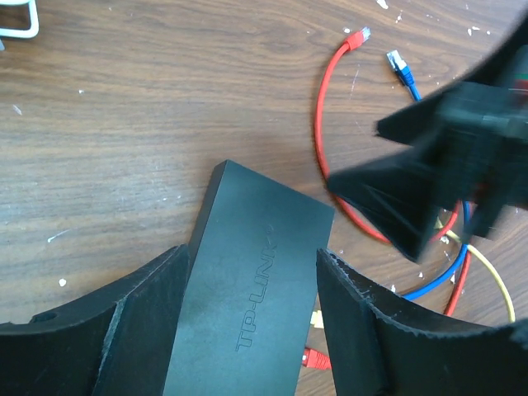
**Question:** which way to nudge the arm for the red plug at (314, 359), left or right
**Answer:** right

